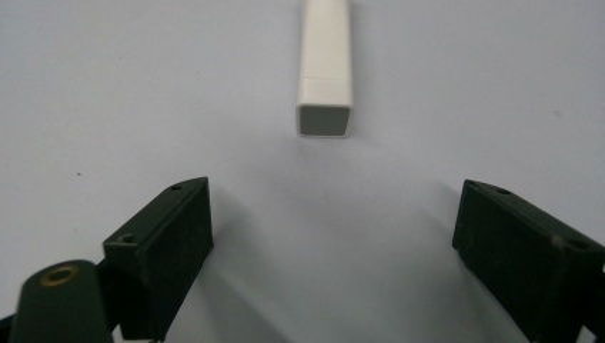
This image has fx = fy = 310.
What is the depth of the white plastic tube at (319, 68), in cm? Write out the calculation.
Actual span ~ 1.8 cm
Endpoints: (300, 68), (350, 68)
Span in pixels = 350 - 300 = 50 px
Depth = focal length * actual span / span in pixels = 310 * 1.8 / 50 = 11.2 cm
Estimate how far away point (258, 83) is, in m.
0.14
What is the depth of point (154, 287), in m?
0.06
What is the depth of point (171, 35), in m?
0.15
